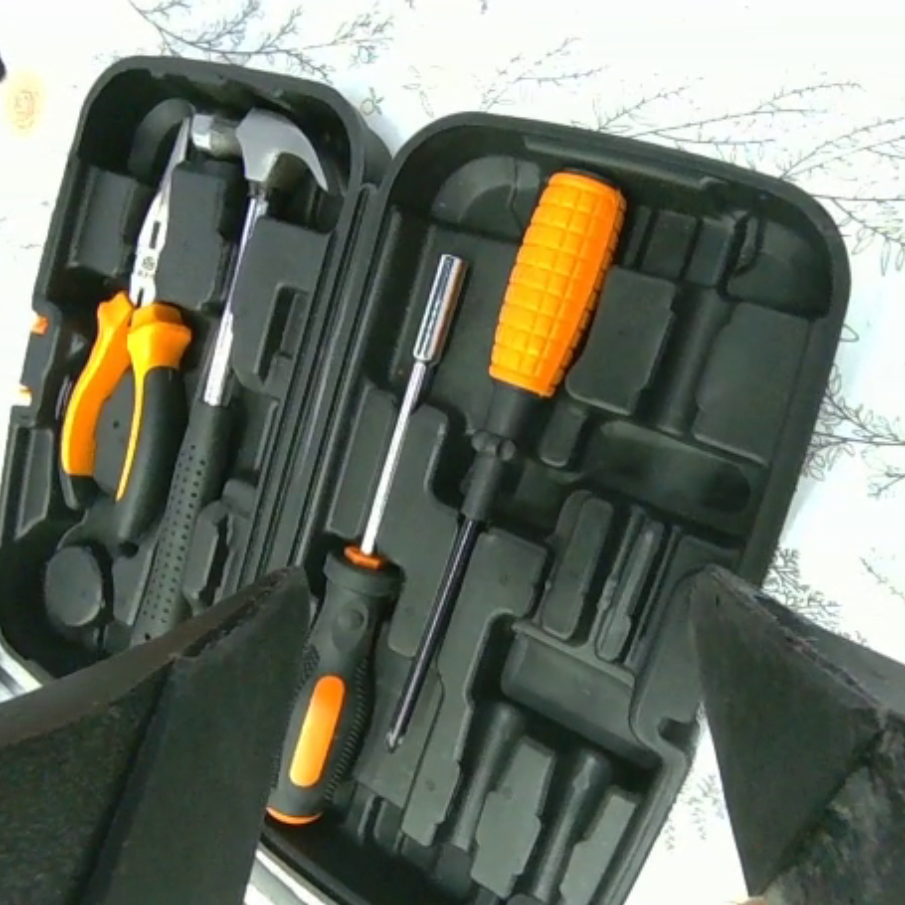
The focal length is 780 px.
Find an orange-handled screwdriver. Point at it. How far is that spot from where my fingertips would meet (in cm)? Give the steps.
Where the fingertips would meet: pixel (496, 583), depth ~ 14.9 cm
Orange-handled screwdriver: pixel (553, 279), depth ~ 22.2 cm
Ahead = object depth - fingertip depth = 22.2 - 14.9 = 7.3 cm
Right of the fingertips ~ 1.6 cm
Down from the fingertips ~ -7.8 cm
Straight-line distance = sqrt(ahead**2 + right**2 + down**2) = sqrt(7.3**2 + 1.6**2 + (-7.8)**2) = 10.8 cm
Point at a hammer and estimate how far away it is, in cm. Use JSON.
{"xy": [265, 150], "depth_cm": 27.4}
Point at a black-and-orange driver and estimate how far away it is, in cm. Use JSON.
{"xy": [319, 687], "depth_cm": 25.8}
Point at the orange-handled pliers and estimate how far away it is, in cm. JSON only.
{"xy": [156, 345], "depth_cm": 30.0}
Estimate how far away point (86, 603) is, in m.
0.33
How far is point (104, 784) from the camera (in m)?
0.07
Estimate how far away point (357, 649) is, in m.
0.26
